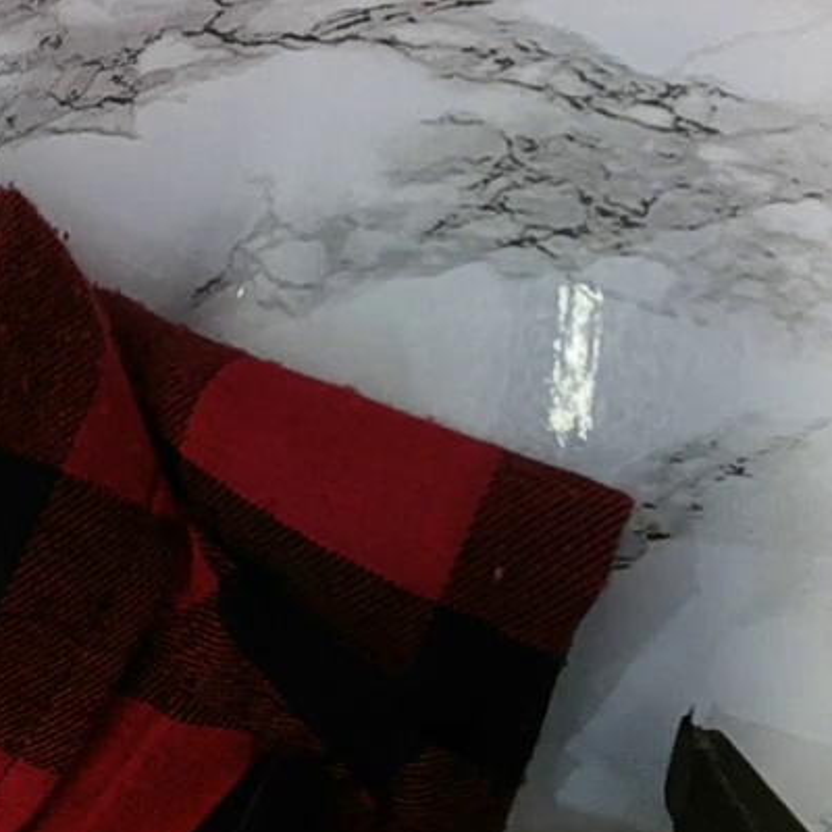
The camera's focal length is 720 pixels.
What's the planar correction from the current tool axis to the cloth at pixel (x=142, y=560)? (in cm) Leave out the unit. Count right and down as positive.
[-4.3, -3.5]

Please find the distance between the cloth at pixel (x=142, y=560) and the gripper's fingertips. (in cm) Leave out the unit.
5.6

